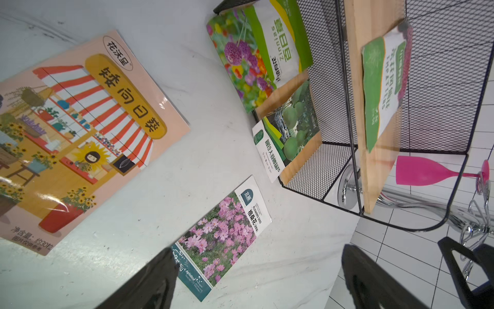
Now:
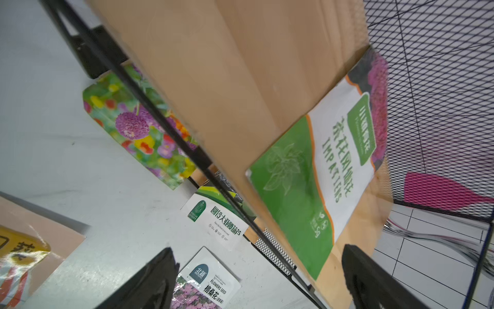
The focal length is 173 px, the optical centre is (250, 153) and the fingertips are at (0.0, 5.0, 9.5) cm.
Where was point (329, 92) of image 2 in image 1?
[390, 30]
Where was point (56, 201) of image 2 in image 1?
[176, 96]
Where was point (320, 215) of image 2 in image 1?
[376, 110]
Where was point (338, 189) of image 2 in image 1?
[385, 98]
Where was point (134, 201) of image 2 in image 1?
[218, 116]
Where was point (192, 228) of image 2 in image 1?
[248, 153]
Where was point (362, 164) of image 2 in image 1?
[395, 93]
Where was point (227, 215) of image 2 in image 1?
[273, 151]
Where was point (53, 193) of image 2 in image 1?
[175, 89]
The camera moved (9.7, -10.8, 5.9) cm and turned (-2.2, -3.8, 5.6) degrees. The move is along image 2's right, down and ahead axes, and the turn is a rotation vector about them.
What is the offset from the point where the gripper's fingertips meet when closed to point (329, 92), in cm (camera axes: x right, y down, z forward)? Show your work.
In image 1: (390, 30)
Lens distortion: small, but non-square pixels can throw off triangulation
Estimated depth ≈ 10.6 cm
Right of the camera ≈ 4.9 cm
Down from the camera ≈ -3.5 cm
From the fingertips = (right, down, depth) - fingertips = (4.9, -3.5, 10.6) - (0.0, 5.0, 9.5) = (4.9, -8.5, 1.1) cm
Would closing now pinch that exact spot? no
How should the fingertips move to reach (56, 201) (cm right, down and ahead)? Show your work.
In image 1: (176, 96)
Lens distortion: small
With the camera's turn undone = (176, 96) rotated by (2.2, 3.8, -5.6) degrees = (183, 97)
Shift in x = 183 - 56 = 127 px
Pixels from centre = 183 - 250 = -67 px
Depth = (focal length × move right - pixels from centre × move ahead) / shift = (173 × 9.7 - (-67) × 5.9) / 127 = (1678.1 - (-395.3)) / 127 = 2073.4 / 127 = 16.3 cm
Right of the camera ≈ -18.3 cm
Down from the camera ≈ 4.3 cm
From the fingertips = (right, down, depth) - fingertips = (-18.3, 4.3, 16.3) - (0.0, 5.0, 9.5) = (-18.3, -0.7, 6.8) cm
Would closing now pinch that exact spot? no
